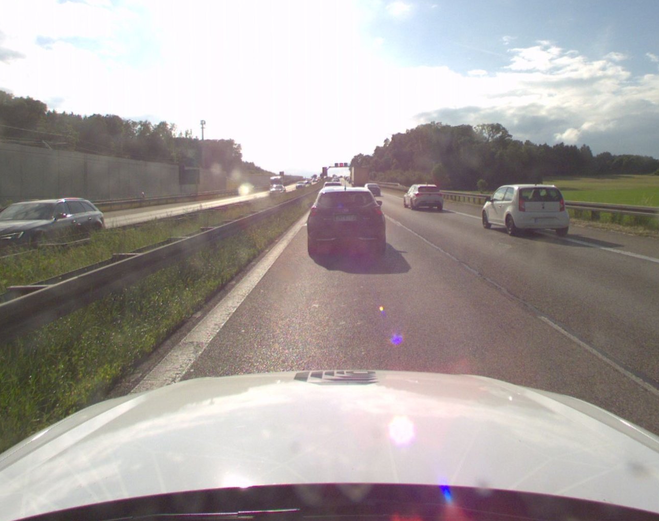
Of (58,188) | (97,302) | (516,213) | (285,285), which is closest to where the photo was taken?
(97,302)

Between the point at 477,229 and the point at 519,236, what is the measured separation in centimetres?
220

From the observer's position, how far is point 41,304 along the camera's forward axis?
411 cm

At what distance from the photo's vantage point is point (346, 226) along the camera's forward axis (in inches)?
416

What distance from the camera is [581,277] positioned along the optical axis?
7.96 metres

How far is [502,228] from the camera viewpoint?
16.4 metres

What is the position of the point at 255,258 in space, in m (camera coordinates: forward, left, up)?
(10.51, 1.54, 0.07)

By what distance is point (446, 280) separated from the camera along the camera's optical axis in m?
7.82

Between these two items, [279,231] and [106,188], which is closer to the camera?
[279,231]

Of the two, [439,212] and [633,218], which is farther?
[439,212]

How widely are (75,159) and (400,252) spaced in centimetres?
4535

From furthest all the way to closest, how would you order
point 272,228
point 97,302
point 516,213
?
point 272,228, point 516,213, point 97,302

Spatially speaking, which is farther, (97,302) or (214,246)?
(214,246)

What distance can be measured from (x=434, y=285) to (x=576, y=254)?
15.8ft

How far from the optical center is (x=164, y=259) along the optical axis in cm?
676

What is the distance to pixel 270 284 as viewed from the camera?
7.81m

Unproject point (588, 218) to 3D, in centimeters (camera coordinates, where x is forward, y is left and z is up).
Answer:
(1848, -962, 157)

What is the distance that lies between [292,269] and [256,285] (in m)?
1.60

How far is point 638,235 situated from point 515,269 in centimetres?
770

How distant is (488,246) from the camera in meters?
11.8

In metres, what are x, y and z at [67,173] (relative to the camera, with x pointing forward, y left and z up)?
(45.76, 24.41, 8.06)

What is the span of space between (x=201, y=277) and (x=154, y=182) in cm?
6464

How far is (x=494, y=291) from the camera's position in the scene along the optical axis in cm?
705
